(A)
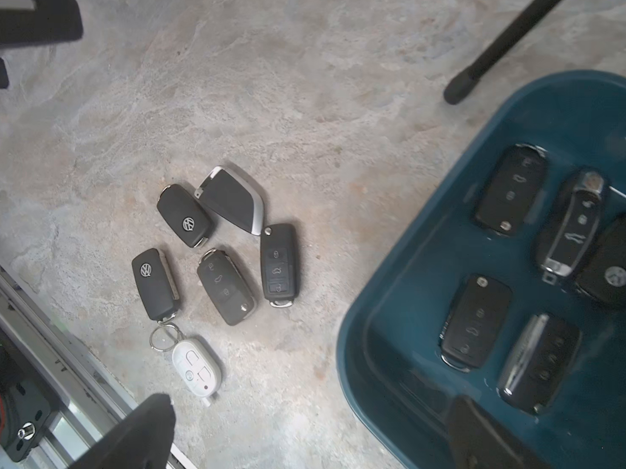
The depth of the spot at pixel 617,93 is 17.8 cm.
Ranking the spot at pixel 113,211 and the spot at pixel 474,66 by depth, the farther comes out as the spot at pixel 113,211.
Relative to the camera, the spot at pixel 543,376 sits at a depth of 19.7 cm.
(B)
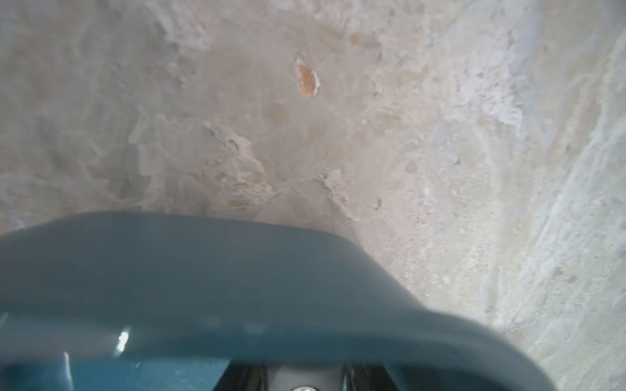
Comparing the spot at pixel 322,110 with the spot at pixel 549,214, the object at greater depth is the spot at pixel 549,214.
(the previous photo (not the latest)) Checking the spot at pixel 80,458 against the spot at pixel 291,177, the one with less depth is the spot at pixel 80,458.
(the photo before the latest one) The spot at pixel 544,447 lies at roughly 19.3 cm from the camera.
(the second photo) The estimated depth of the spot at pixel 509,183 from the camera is 10.4 cm.
